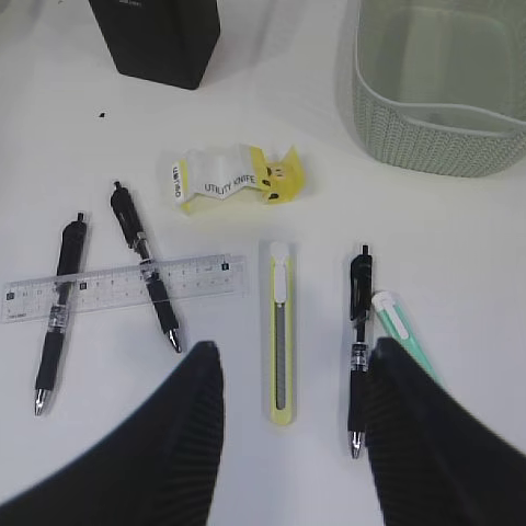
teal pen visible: Yes
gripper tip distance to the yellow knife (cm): 25.2
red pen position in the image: Can't see any red pen
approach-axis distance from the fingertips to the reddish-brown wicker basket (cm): Reddish-brown wicker basket not found
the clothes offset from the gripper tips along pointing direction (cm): Not in the image
